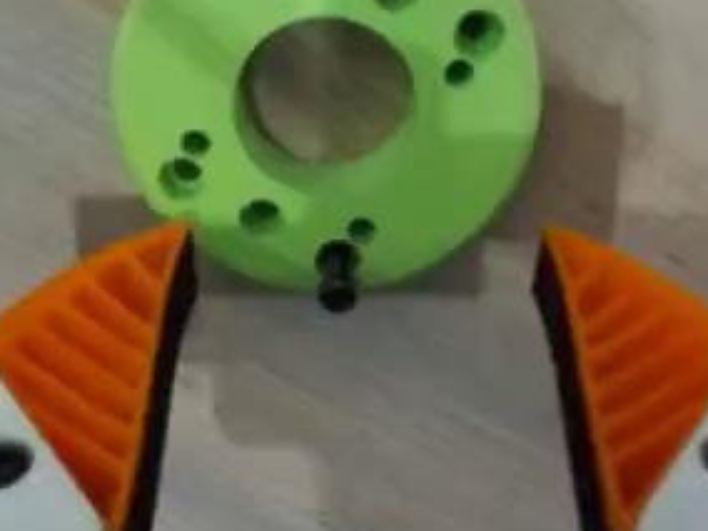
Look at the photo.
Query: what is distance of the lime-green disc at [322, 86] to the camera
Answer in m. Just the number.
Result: 0.201
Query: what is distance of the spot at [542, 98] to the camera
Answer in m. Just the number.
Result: 0.203
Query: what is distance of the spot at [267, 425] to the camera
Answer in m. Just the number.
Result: 0.242
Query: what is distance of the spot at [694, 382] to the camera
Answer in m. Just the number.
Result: 0.140
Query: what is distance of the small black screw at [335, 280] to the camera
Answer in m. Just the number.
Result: 0.194
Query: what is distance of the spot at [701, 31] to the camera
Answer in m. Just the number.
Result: 0.197
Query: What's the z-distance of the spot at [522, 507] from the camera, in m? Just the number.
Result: 0.254
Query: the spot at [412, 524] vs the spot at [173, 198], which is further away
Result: spot at [412, 524]
